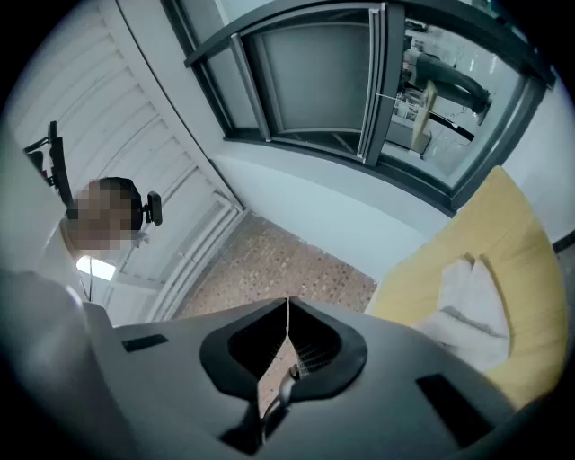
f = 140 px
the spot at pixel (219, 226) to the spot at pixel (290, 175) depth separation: 1.01 m.
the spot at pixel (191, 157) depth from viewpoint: 1.38 m.
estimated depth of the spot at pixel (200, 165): 1.44 m.
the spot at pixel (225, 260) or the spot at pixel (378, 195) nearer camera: The spot at pixel (378, 195).
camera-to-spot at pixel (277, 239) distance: 1.92 m.
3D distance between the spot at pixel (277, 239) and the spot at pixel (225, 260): 0.84 m.
